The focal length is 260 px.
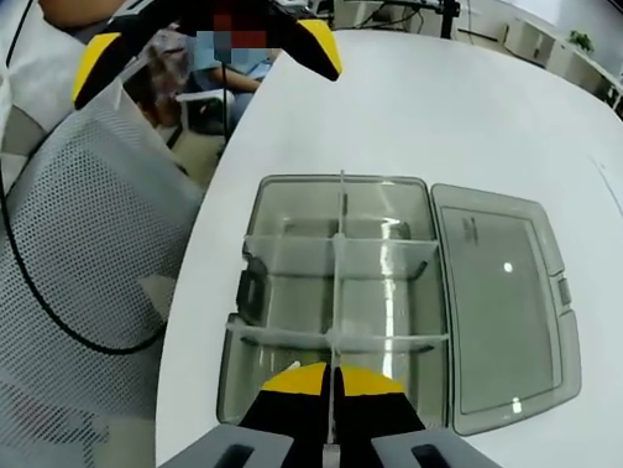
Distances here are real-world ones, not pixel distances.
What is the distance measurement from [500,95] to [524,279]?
0.36 m

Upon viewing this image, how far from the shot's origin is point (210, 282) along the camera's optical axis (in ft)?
0.64

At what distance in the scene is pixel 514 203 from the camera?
164mm

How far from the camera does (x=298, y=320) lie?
0.17 metres

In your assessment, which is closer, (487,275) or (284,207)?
(487,275)

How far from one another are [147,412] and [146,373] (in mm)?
35

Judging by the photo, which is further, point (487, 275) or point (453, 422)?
point (487, 275)

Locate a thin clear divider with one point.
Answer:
[343, 203]

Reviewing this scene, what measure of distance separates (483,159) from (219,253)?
284 mm

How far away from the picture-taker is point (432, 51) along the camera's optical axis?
0.42m

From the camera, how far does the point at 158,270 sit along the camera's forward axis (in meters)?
0.20

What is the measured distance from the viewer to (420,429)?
55 millimetres

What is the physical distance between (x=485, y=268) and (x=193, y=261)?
8.88 inches

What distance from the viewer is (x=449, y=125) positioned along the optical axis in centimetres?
26.9

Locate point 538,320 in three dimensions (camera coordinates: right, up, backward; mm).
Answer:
(158, -58, -124)

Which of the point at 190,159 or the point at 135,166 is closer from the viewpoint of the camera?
the point at 135,166

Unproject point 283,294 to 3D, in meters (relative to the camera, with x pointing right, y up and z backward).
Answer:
(-0.020, -0.042, -0.182)

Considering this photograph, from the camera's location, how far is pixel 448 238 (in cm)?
15.8
